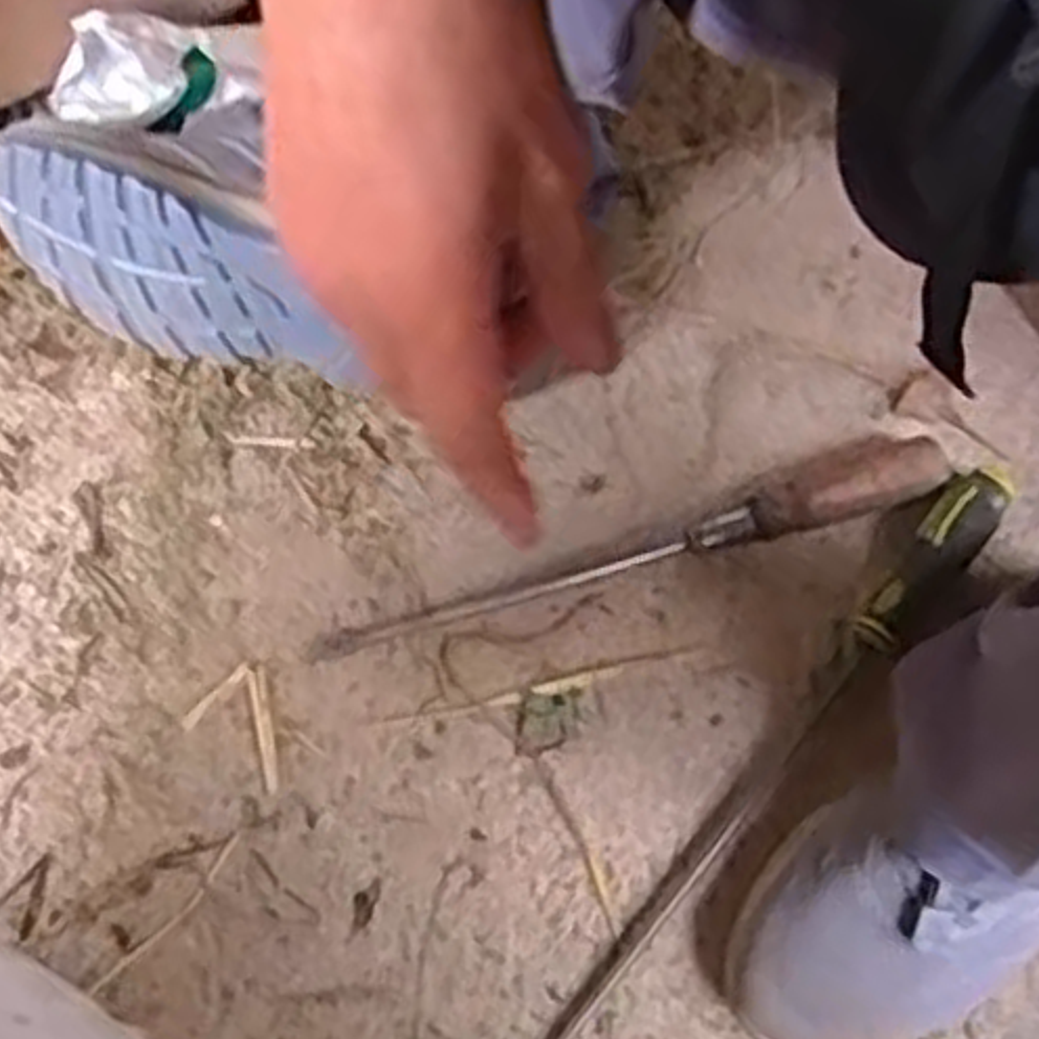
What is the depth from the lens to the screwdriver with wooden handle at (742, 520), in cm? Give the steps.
Opposite edges: (314, 644), (952, 468)
Real size across the line of sight ≈ 31.6 cm
Apparent size = √((952 - 314)² + (644 - 468)²) = 662 px
Focal length ≈ 1410 px
Distance from the camera = focal length · real size / apparent size = 1410 · 31.6 / 662 = 67.3 cm
